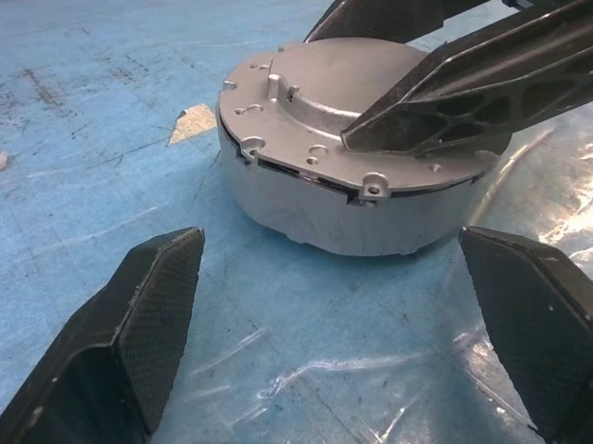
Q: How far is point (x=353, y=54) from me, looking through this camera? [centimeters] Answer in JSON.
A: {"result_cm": 12.3}
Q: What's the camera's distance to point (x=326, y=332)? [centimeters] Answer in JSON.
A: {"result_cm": 10.5}
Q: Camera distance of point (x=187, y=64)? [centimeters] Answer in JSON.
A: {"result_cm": 22.6}
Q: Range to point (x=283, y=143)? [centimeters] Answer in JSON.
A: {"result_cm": 10.2}
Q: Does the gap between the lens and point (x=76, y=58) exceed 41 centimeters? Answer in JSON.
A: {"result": false}
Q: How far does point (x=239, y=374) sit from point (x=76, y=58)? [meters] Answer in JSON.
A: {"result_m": 0.228}
